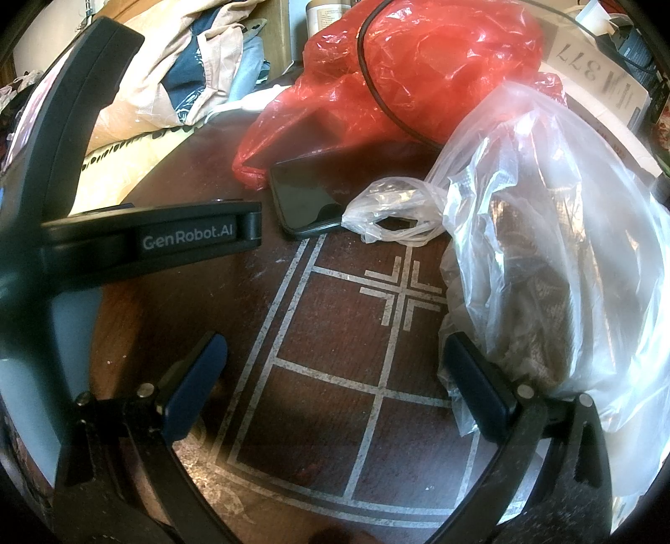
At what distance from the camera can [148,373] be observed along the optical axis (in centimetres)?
9.9

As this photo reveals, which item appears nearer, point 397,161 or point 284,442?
point 284,442

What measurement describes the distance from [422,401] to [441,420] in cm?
1.4

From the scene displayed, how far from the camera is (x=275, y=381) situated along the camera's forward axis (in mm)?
104

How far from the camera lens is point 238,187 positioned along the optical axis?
7.06 inches

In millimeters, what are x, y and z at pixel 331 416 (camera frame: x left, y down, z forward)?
(-1, 63, 95)

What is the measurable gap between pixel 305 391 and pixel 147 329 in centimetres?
9.1

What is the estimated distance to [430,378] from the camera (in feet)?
0.342

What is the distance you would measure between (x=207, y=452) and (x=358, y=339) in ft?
0.290

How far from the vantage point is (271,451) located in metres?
0.085

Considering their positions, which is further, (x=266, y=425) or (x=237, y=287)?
(x=237, y=287)

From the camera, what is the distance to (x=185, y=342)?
0.362 feet

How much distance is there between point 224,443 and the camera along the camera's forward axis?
86 mm

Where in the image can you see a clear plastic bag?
(557, 260)

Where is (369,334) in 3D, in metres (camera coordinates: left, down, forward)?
(-0.019, 0.031, 0.117)

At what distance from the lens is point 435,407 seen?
0.096 metres

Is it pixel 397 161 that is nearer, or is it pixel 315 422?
pixel 315 422

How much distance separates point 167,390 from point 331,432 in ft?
0.217
